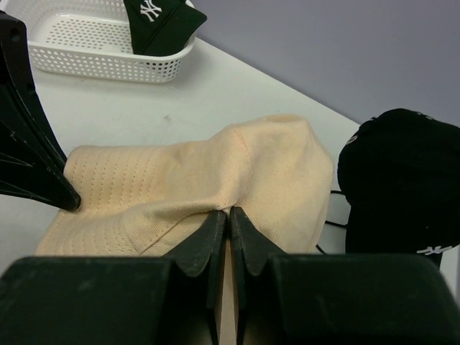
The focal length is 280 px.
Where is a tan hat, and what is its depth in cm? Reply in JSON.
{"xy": [131, 219], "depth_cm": 15.8}
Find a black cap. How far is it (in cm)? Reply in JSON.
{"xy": [398, 172], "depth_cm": 31.4}
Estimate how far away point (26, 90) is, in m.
0.179
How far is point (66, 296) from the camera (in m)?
0.031
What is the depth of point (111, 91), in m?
0.570
